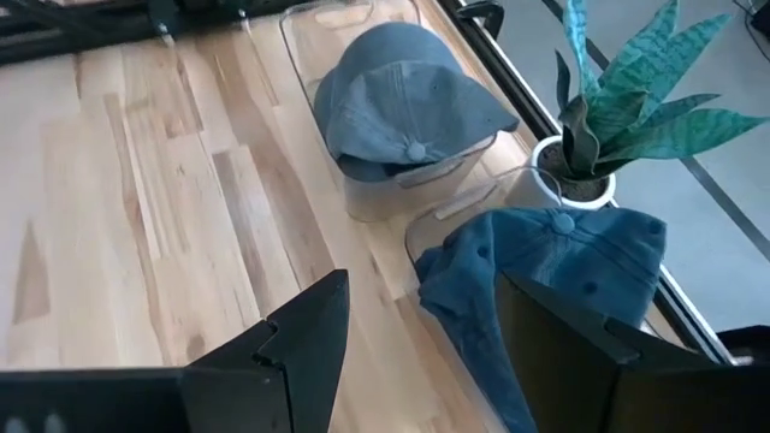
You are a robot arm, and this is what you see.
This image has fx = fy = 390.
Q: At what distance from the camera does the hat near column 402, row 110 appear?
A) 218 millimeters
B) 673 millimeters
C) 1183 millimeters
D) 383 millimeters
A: D
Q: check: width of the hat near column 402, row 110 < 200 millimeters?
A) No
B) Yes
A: B
